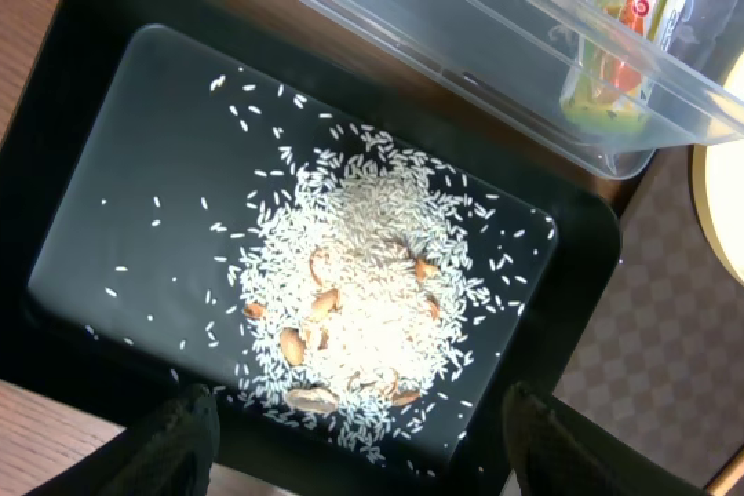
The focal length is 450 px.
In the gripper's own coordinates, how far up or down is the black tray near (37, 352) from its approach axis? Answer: 6.9 cm down
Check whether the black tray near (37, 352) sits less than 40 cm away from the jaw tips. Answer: Yes
